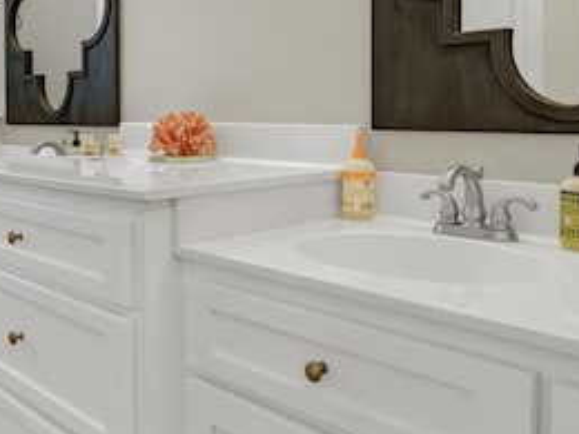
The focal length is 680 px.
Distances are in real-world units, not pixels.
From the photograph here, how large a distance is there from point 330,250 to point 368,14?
560mm

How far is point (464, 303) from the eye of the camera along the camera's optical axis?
894mm

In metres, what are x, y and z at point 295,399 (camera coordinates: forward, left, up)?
(1.06, 0.00, -0.27)

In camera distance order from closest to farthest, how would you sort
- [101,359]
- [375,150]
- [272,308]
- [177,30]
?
[272,308]
[101,359]
[375,150]
[177,30]

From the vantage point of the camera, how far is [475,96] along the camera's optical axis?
139 cm

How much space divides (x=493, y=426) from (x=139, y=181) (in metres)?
0.73

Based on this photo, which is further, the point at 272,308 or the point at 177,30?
the point at 177,30

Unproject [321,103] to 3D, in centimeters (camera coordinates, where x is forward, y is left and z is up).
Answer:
(165, -7, 28)

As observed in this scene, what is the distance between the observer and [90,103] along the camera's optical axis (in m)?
2.32

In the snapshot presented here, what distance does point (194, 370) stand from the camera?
1.22m

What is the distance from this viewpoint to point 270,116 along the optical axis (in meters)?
1.76

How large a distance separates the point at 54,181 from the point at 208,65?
2.45 ft

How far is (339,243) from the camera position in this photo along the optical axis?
1.35 meters

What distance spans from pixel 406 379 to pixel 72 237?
0.71 m

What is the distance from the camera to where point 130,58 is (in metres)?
2.16

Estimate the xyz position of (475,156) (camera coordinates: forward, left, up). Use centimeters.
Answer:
(141, -37, 13)

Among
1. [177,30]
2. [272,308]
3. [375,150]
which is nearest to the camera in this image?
[272,308]

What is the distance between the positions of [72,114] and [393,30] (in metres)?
1.39

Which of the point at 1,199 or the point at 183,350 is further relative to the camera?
the point at 1,199

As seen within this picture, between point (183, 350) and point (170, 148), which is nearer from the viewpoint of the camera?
point (183, 350)

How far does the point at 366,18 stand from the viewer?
153 centimetres

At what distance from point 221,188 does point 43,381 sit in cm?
61

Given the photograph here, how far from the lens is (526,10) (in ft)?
4.33
